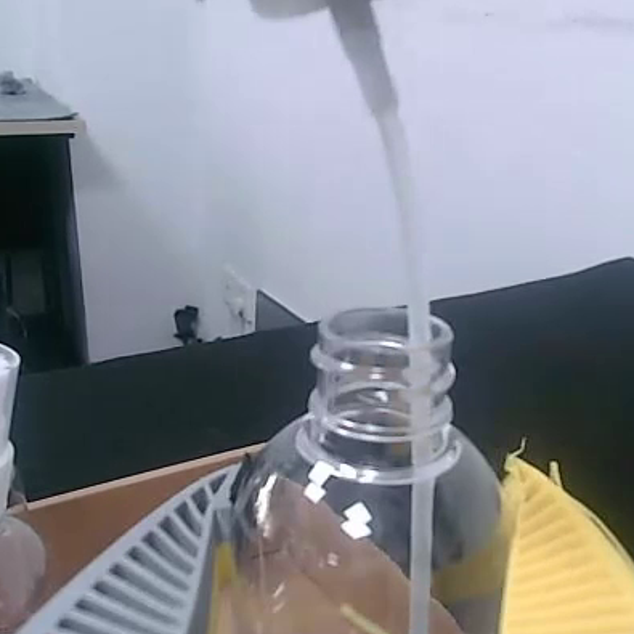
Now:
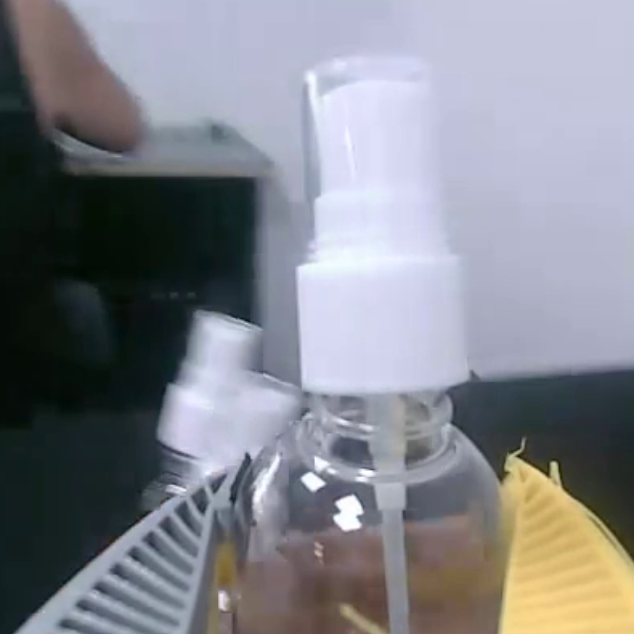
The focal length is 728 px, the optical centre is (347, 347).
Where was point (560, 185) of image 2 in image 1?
[370, 132]
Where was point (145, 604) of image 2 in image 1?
on the gripper
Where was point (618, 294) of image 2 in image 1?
[432, 235]
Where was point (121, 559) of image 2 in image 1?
on the gripper
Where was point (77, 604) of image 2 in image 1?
on the gripper
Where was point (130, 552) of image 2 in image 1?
on the gripper
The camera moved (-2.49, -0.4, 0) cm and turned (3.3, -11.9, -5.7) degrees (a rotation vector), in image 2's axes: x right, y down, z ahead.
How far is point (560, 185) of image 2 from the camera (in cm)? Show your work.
Match in image 1: (370, 132)
Lens distortion: small
Corrected for the turn = (370, 132) rotated by (-3.3, 11.9, 5.7) degrees = (543, 182)
Shift in x = 543 - 560 = -17 px
Pixels from centre = 543 - 347 = 196 px
Depth = (focal length * move right - pixels from centre * move ahead) / shift = (728 * (-2.49) - 196 * 0) / (-17) = (-1812.72 - 0) / (-17) = -1812.72 / (-17) = 106.6 cm
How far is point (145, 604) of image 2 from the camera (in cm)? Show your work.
Match in image 1: it moves with the camera, so can't triangulate
Depth by eye: about 9.1 cm
